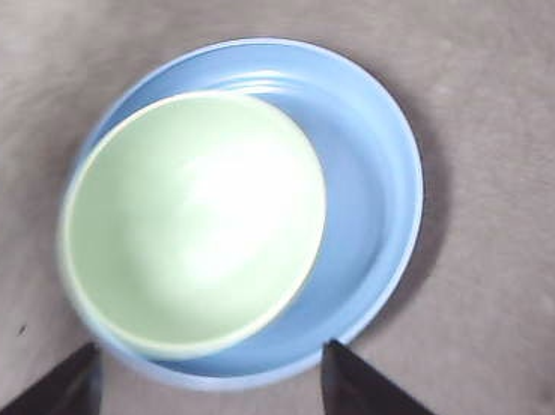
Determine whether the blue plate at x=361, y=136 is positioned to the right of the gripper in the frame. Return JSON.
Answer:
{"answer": true}
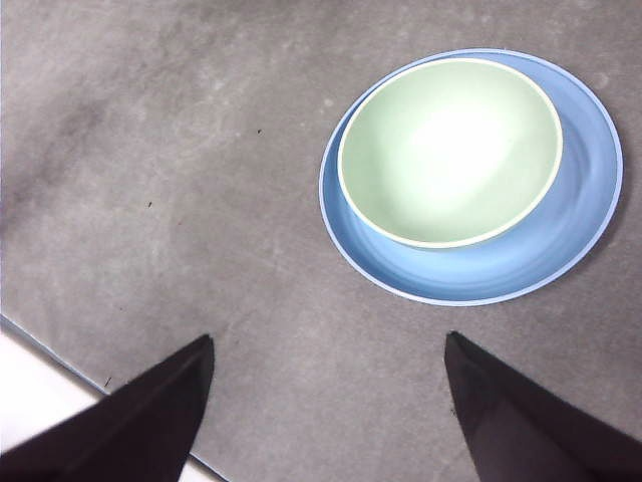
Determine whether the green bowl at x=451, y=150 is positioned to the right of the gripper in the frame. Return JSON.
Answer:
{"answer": true}
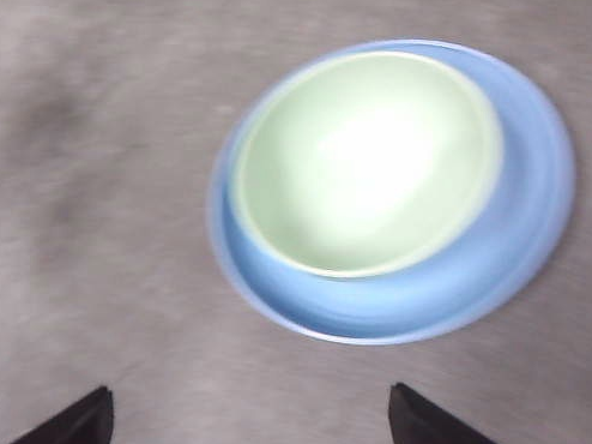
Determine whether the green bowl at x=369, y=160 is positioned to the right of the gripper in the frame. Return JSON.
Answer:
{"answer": true}
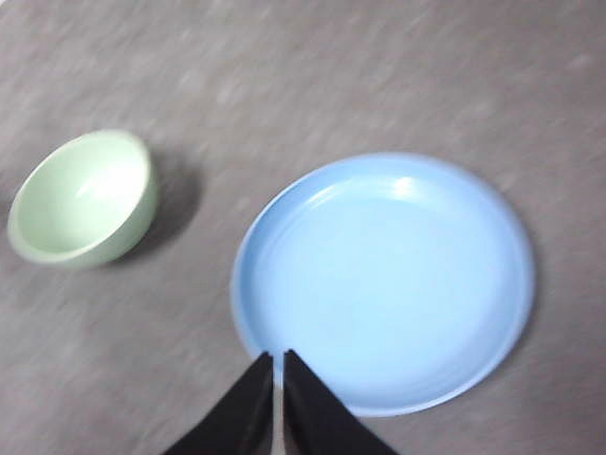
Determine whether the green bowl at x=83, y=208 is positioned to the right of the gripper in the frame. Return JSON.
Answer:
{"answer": false}
